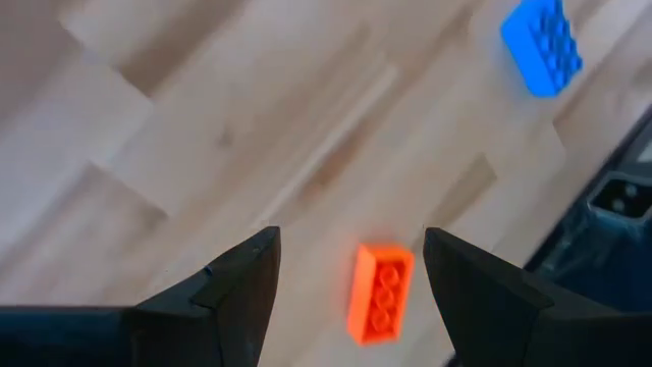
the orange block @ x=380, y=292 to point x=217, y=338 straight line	7.1 in
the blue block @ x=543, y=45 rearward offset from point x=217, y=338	6.6 in
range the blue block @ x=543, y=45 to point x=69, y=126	11.4 in
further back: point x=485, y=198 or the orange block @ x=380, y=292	point x=485, y=198
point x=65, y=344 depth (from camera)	1.4 in
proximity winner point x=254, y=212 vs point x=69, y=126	point x=69, y=126
